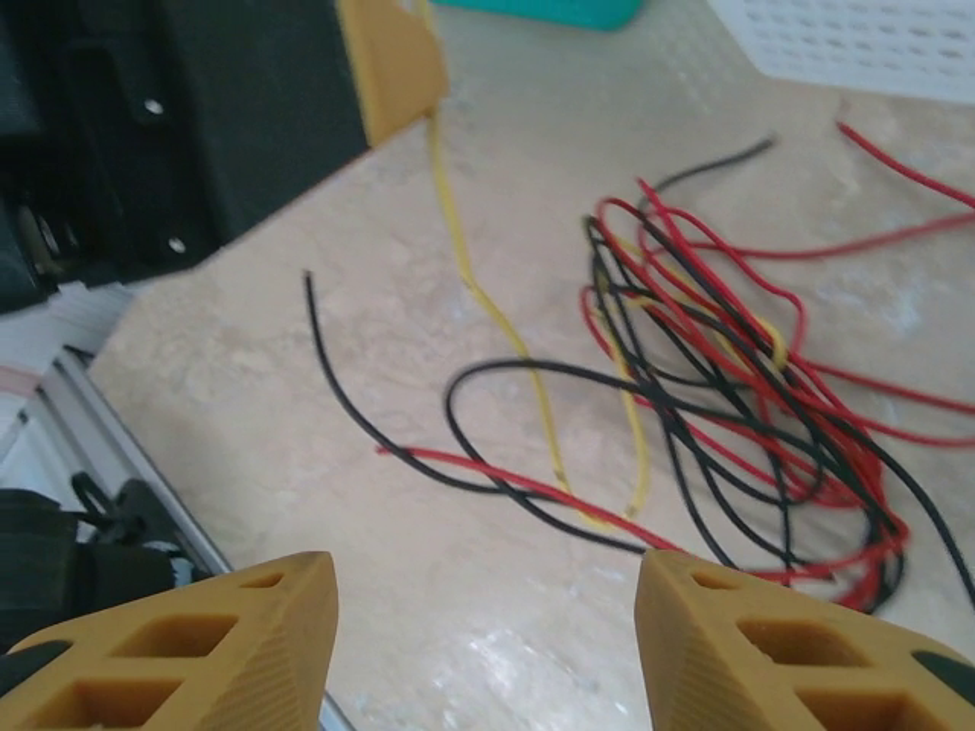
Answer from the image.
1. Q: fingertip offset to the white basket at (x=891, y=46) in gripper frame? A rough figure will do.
16 cm to the right, 8 cm up and 20 cm forward
